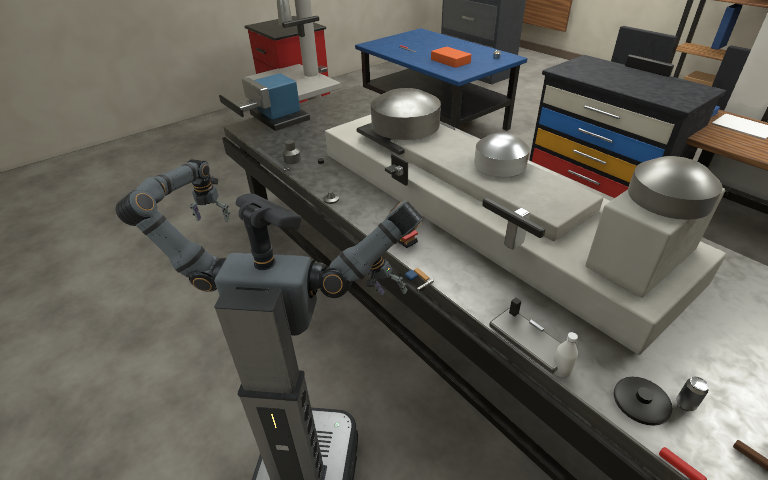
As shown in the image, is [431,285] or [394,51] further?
[394,51]

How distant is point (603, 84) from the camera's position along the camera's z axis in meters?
3.537

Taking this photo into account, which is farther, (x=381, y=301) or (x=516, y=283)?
(x=381, y=301)

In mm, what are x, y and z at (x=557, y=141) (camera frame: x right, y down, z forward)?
(1477, -839, 3994)

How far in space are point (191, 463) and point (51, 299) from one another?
5.906 feet

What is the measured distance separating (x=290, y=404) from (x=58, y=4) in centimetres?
480.8

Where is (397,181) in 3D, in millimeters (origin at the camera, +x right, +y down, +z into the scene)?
(73, -316, 2532)

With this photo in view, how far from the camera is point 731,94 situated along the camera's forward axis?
3.769m

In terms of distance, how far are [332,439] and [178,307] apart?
161.9 centimetres

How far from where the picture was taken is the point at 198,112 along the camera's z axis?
570.2 cm

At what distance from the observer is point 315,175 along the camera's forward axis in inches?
112.44

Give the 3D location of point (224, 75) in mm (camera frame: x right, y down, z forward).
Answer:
(-1935, -1996, 5690)

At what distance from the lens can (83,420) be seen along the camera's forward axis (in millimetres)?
2539

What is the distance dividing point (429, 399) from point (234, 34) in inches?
191.64

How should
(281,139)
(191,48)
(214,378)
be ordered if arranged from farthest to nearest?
(191,48) > (281,139) > (214,378)

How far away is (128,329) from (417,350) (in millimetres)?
1890

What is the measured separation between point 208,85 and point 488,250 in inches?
185.62

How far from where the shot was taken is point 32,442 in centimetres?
244.7

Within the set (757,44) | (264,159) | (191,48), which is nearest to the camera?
(264,159)

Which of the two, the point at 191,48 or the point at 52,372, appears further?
the point at 191,48

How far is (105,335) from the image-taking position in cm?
300.9

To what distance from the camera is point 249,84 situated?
3294 mm

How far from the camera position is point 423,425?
246.7cm
